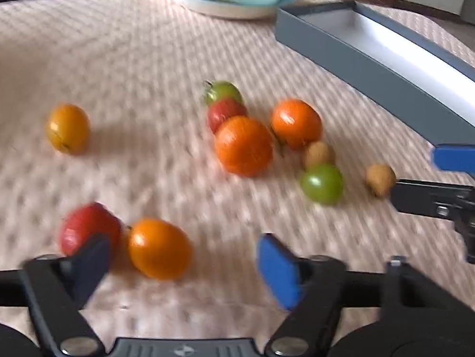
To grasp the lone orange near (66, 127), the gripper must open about 0.033 m.
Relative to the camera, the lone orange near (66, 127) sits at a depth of 0.237 m.
